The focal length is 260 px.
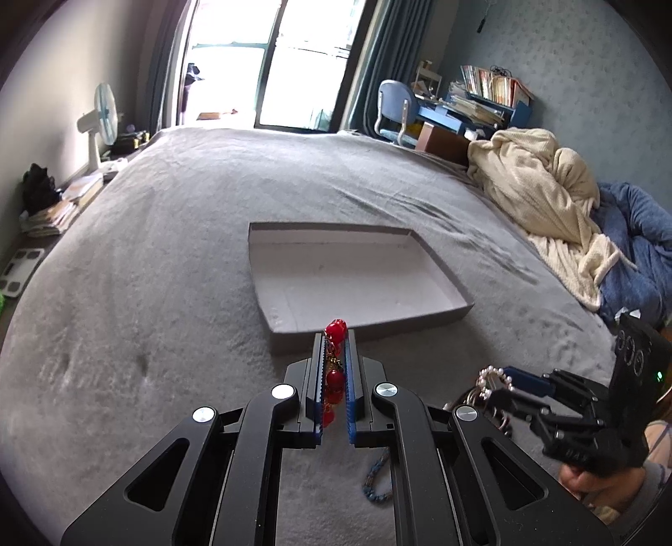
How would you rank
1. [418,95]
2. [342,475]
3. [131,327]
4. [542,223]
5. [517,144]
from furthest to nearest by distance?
[418,95]
[517,144]
[542,223]
[131,327]
[342,475]

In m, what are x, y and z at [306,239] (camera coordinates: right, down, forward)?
(-0.046, -0.059, 0.392)

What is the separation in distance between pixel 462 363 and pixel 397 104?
1.49 m

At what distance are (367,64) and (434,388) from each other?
254.9 cm

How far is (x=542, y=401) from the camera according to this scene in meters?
0.14

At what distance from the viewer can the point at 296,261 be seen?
0.36 meters

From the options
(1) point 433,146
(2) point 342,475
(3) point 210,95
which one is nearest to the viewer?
(2) point 342,475

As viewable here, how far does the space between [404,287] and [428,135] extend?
3.634 ft

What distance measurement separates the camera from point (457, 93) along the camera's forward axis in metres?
1.51

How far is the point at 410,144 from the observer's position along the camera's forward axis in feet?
4.36

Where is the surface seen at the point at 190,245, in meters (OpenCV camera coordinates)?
(-0.207, -0.045, 0.323)

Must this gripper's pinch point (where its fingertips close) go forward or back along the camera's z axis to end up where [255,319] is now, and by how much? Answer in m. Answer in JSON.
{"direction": "forward", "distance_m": 0.137}

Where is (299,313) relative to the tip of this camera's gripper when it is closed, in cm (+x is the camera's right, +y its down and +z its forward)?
(-4.2, 0.6, 15.9)

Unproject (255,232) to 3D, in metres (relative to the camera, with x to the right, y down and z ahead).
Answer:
(-0.114, -0.065, 0.350)

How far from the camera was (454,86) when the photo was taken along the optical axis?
152.6 cm

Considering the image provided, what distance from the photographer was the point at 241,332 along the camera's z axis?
0.823 feet

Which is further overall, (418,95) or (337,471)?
(418,95)

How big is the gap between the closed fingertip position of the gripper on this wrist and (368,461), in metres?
0.13

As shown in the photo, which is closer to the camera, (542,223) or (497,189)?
(542,223)

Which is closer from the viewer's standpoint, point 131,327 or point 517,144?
point 131,327

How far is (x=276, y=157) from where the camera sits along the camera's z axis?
673 mm

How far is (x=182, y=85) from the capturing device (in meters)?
1.64

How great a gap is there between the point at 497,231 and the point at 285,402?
3.140ft

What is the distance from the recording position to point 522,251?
0.72m

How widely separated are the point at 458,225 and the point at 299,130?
2.30m

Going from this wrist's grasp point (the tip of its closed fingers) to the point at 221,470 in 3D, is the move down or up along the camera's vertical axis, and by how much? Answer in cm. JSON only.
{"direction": "down", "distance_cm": 2.0}

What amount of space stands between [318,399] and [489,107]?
2084 millimetres
